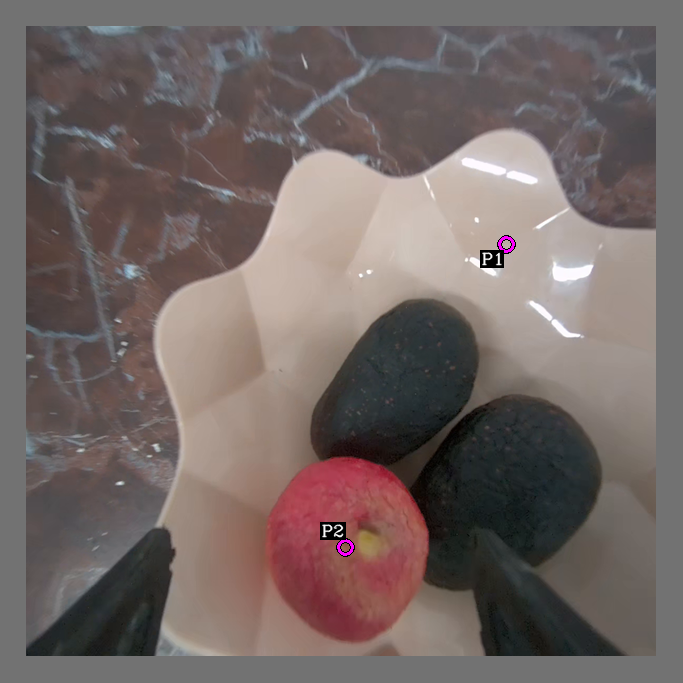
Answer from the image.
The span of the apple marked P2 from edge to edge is 0.056 meters.
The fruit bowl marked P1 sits 0.186 meters from the camera.
